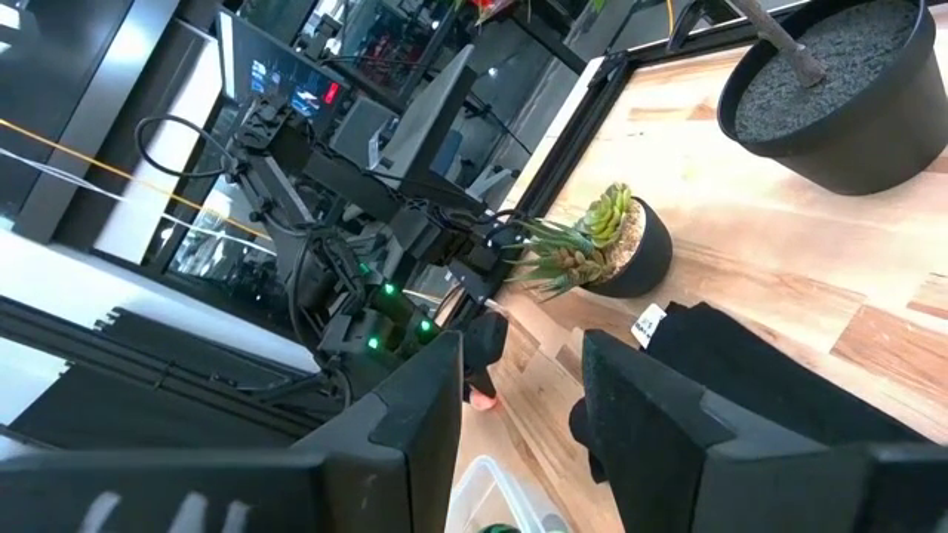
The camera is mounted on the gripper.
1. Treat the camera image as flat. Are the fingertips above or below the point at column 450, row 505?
above
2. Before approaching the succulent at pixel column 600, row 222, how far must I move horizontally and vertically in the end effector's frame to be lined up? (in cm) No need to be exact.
10 centimeters to the right and 7 centimeters down
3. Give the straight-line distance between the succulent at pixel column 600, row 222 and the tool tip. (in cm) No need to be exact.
37 centimeters
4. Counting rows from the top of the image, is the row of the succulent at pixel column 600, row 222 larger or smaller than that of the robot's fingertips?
smaller
